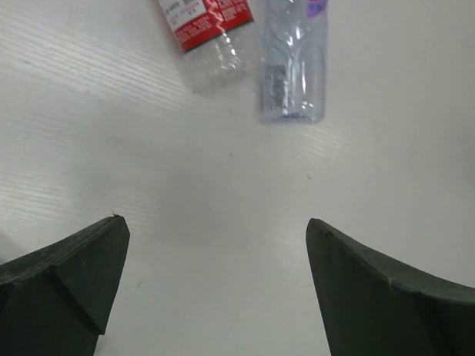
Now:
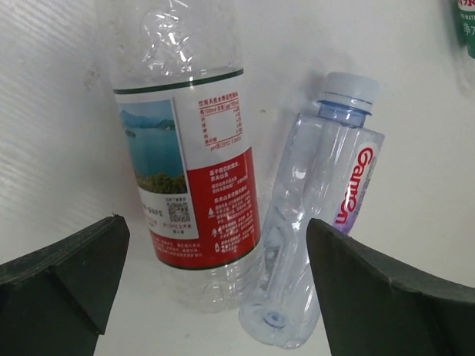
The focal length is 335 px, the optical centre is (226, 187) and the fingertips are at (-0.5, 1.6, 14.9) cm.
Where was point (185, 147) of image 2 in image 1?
out of view
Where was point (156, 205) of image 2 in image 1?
out of view
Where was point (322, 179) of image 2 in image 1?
out of view
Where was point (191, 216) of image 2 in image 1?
out of view
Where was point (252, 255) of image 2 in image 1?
[251, 30]
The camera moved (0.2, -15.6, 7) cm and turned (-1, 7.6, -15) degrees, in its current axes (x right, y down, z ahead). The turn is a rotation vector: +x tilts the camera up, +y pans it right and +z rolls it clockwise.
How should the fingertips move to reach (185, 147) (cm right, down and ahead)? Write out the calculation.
Same point in image 1: out of view, so can't triangulate
Depth by eye ≈ 14.4 cm
Right of the camera = (x − centre x) × depth ÷ focal length = (185 − 226) × 14.4 ÷ 335 = -1.8 cm
Down from the camera = (y − centre y) × depth ÷ focal length = (147 − 187) × 14.4 ÷ 335 = -1.7 cm
Offset = (right, down, depth) − fingertips = (-1.8, -1.7, 14.4) − (-0.5, 1.6, 14.9) = (-1.3, -3.3, -0.5) cm
Would the fingertips close on that exact spot? no
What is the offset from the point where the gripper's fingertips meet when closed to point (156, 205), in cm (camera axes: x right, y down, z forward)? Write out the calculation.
Same point in image 1: out of view, so can't triangulate
Depth by eye ≈ 16.0 cm
Right of the camera = (x − centre x) × depth ÷ focal length = (156 − 226) × 16.0 ÷ 335 = -3.3 cm
Down from the camera = (y − centre y) × depth ÷ focal length = (205 − 187) × 16.0 ÷ 335 = 0.9 cm
Offset = (right, down, depth) − fingertips = (-3.3, 0.9, 16.0) − (-0.5, 1.6, 14.9) = (-2.8, -0.7, 1.1) cm
Would the fingertips close on that exact spot? maybe
